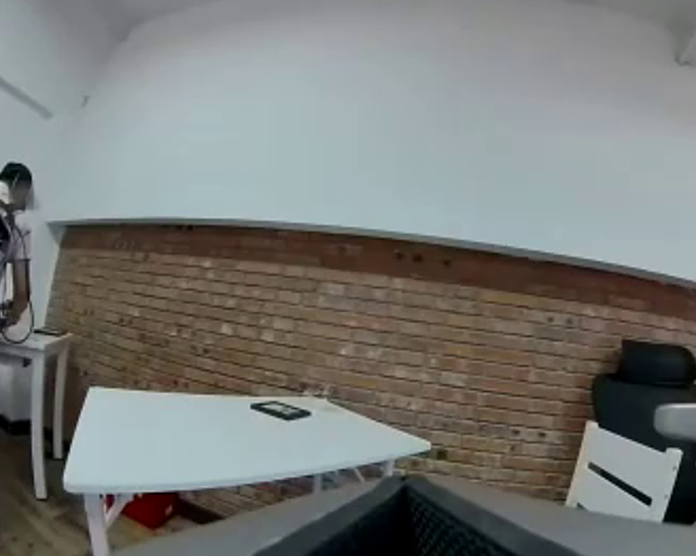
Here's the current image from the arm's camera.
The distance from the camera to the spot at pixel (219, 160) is 1.486m.
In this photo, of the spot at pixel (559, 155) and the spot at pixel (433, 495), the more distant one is the spot at pixel (559, 155).
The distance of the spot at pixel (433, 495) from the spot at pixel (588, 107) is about 1.680m.
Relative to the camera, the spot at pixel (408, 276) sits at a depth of 1.287m.
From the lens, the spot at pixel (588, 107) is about 1.112m away.
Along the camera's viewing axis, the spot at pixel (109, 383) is 1.565m out.
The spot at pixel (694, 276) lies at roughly 0.852m from the camera.
